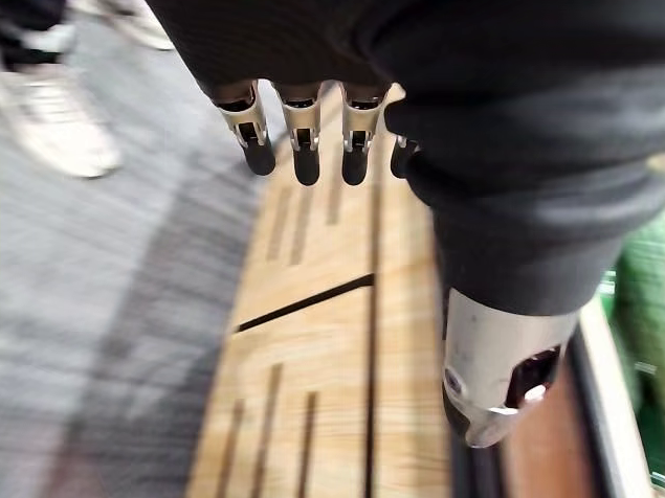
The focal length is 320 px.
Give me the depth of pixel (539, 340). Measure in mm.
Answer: 70 mm
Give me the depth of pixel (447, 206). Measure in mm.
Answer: 70 mm
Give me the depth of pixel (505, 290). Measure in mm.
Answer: 68 mm
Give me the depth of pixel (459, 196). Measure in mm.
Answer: 65 mm
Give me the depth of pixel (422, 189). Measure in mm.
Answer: 77 mm
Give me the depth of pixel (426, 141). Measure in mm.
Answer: 64 mm
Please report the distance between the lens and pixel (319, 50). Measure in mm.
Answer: 74 mm
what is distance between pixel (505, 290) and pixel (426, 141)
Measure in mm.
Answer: 36 mm
